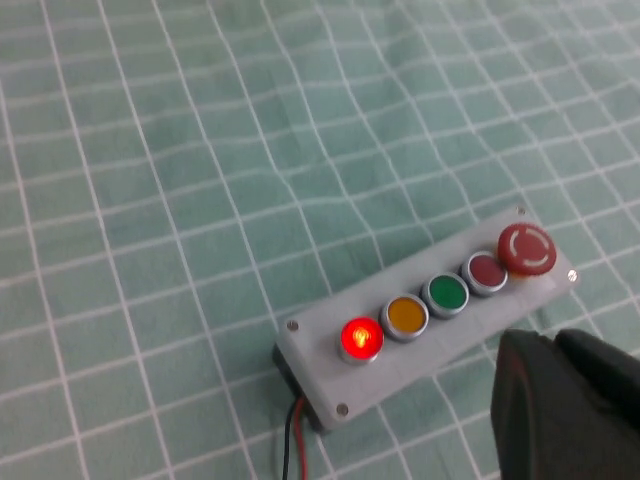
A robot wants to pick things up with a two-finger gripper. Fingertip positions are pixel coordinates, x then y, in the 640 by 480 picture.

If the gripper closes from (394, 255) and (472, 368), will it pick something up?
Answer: Yes

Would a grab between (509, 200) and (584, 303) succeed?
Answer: No

